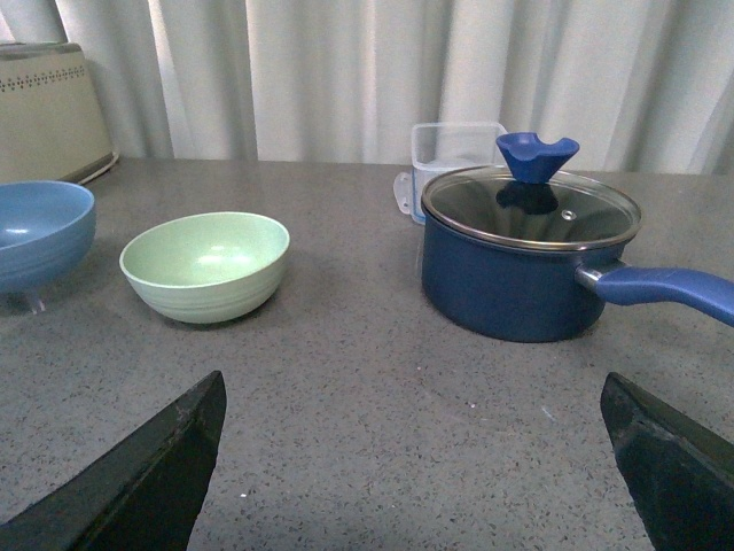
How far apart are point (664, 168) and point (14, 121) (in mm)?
949

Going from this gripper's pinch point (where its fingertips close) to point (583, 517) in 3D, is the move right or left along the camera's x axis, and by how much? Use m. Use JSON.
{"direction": "right", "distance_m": 0.105}

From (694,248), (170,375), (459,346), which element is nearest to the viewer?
(170,375)

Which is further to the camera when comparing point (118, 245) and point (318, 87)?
point (318, 87)

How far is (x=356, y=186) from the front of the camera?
672mm

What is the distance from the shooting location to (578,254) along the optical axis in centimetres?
31.1

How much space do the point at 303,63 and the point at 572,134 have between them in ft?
1.436

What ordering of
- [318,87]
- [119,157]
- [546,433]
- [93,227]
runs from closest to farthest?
[546,433]
[93,227]
[318,87]
[119,157]

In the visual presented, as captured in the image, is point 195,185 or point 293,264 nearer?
point 293,264

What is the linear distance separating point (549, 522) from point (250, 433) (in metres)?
0.177

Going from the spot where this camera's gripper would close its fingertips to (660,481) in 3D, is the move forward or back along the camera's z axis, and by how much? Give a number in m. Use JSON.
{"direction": "back", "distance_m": 0.018}

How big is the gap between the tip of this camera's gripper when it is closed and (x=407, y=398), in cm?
21.7

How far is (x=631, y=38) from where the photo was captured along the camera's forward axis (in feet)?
2.077

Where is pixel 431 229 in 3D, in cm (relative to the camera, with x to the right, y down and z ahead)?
(5.1, -4.2, 36.7)

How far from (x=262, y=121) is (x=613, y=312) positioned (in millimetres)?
602

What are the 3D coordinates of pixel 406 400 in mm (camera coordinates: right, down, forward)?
(26, 80, 308)

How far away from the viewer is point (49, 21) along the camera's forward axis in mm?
701

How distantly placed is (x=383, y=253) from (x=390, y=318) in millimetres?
122

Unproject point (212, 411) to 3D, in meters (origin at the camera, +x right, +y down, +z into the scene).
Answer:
(-0.031, 0.026, 0.092)

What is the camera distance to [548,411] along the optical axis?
11.78 inches

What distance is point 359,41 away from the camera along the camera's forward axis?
686 millimetres

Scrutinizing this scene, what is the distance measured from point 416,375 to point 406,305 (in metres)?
0.090

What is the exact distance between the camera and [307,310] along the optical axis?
398mm

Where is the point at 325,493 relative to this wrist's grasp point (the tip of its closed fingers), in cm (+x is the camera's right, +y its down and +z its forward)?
(-3.1, 9.3, 14.9)

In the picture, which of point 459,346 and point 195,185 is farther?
point 195,185

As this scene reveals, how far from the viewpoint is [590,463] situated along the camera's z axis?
0.868 ft

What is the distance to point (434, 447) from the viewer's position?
0.901ft
